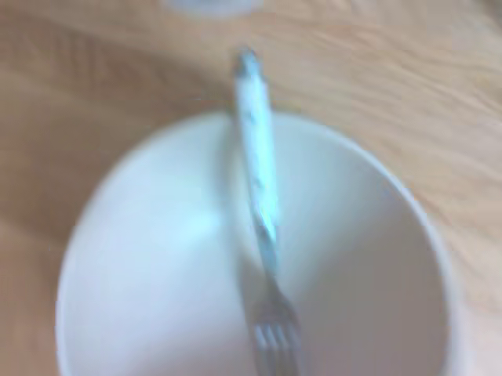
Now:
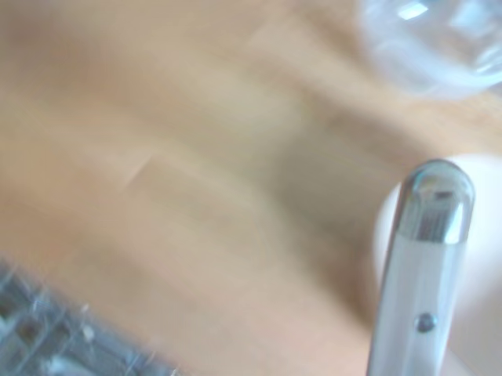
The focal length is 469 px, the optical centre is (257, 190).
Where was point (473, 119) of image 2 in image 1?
[280, 46]
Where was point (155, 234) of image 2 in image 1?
out of view
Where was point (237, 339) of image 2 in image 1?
out of view
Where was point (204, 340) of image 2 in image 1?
out of view
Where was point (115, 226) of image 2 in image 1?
out of view
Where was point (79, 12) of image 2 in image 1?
out of view
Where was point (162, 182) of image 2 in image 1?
out of view
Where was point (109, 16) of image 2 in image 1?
out of view
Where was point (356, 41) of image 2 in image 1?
out of view
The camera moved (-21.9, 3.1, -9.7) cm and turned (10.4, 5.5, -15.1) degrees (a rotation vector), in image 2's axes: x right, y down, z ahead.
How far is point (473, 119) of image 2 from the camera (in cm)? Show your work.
Match in image 1: (280, 46)
Lens distortion: small
With the camera's turn undone = (280, 46) rotated by (-10.4, -5.5, 15.1) degrees = (260, 139)
Parallax in x = 260 - 473 = -213 px
Pixels from centre = 260 - 257 = 3 px
Depth = (focal length * move right - pixels from centre * move ahead) / parallax = (469 * (-21.9) - 3 * (-9.7)) / (-213) = (-10271.1 - (-29.1)) / (-213) = -10242 / (-213) = 48.1 cm
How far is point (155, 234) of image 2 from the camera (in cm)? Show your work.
Match in image 1: out of view, so can't triangulate
Depth by eye ~ 34.3 cm
